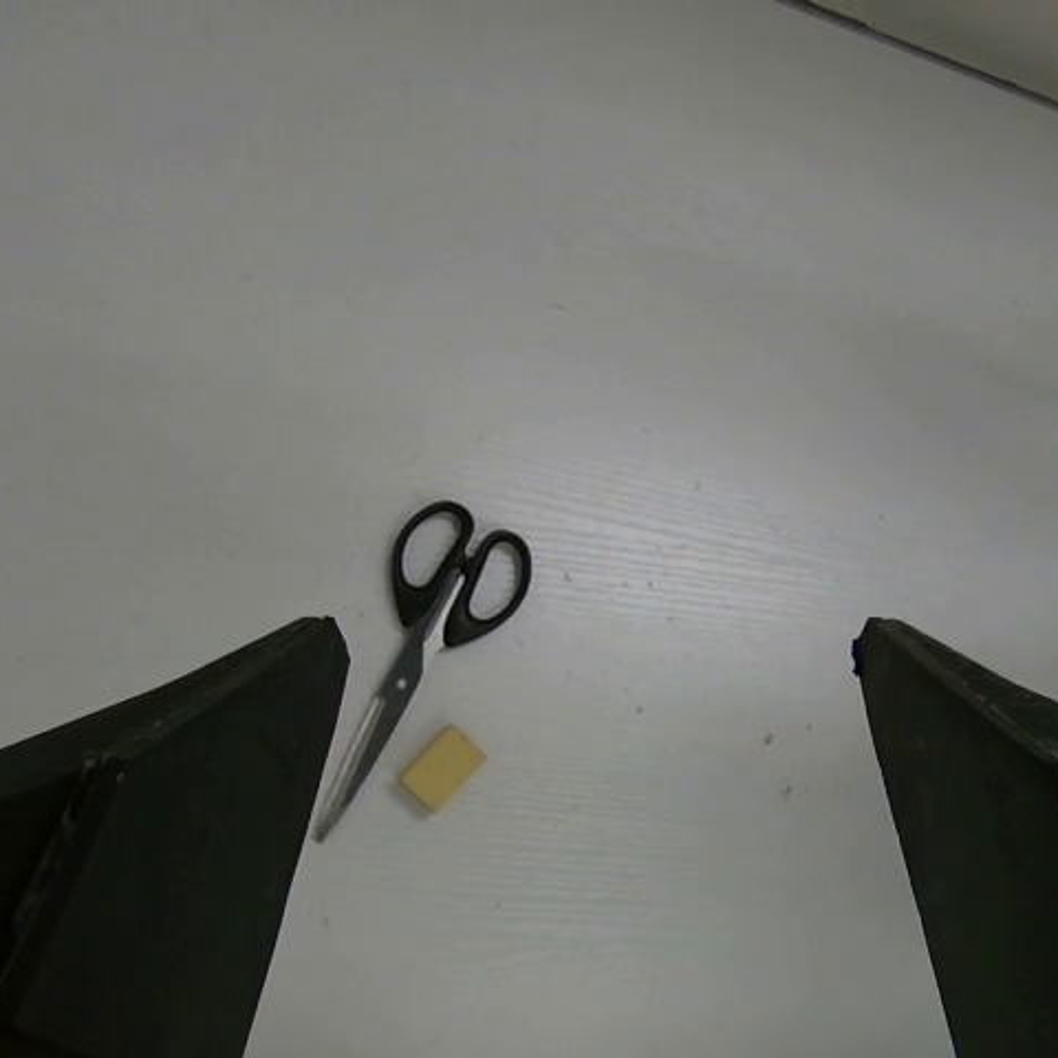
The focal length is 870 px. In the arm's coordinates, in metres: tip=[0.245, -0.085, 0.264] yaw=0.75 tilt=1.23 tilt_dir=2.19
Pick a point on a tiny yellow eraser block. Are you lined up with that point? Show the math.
Tiny yellow eraser block: pixel (448, 761)
Going straight down, the gripper lands at: (430, 749)
Offset right in the image ≈ 0.009 m
Offset up in the image ≈ -0.005 m
Image right, in the arm's axes = (cos(yaw), sin(yaw)) = (cos(0.75), sin(0.75)) = (0.732, 0.682)
Image up, in the arm's axes = (-sin(yaw), cos(yaw)) = (-0.682, 0.732)
Move = offset right × image right + offset up × image up = 0.009 × (0.732, 0.682) + (-0.005) × (-0.682, 0.732) = (0.010, 0.002) m
Goal = tip + move = (0.245, -0.085) + (0.010, 0.002) = (0.255, -0.083) m
Distance to move = √(0.010² + 0.002²) = 0.010 m
Lined up (within 0.02 m)? 0.010 < 0.02, so yes
